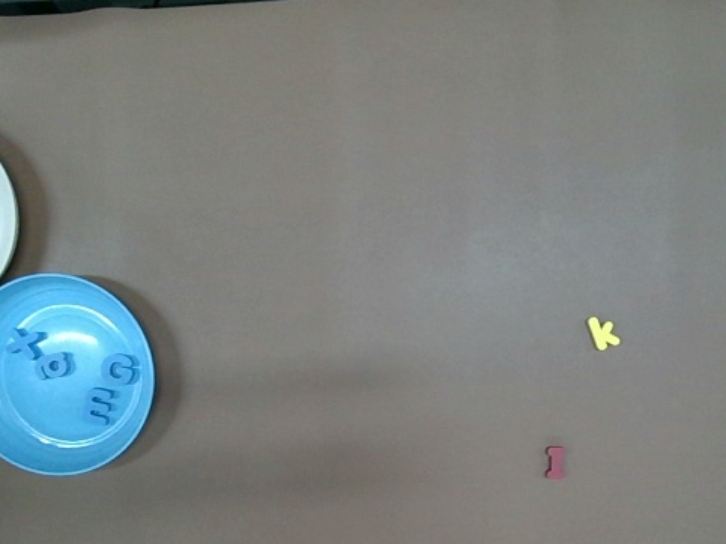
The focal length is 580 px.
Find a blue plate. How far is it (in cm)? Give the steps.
Location: (53, 358)
Endpoints: (54, 275), (54, 474)
Size in the image = 474 - 275 = 199 px
Actual size ≈ 19.7 cm
Distance from the camera = focal length · actual size / size in the image = 580 · 19.7 / 199 = 57.4 cm
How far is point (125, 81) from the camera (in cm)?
56.5
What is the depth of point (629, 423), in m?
0.57
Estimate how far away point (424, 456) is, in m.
0.58
